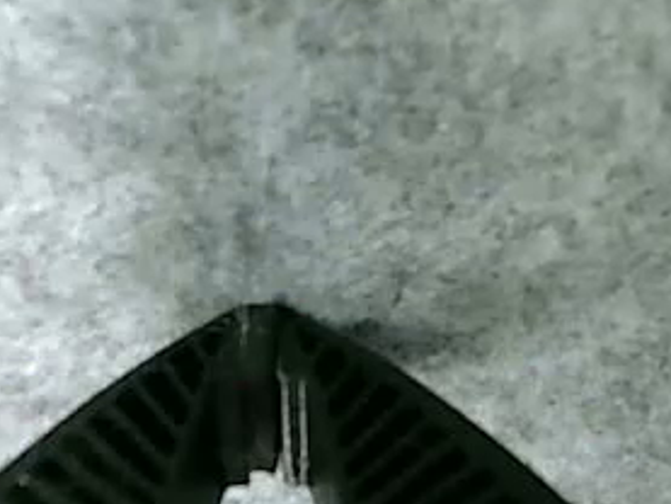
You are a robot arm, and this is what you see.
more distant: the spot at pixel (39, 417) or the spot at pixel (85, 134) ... The spot at pixel (39, 417).
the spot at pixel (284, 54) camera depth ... 11.8 cm.
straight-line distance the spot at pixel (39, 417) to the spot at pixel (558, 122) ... 7.9 cm.
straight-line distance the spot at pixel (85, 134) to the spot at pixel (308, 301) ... 3.5 cm.
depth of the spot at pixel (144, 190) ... 12.9 cm.
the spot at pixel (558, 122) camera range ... 12.4 cm.
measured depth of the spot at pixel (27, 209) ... 13.0 cm.
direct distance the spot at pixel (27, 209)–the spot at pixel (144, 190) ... 1.4 cm.
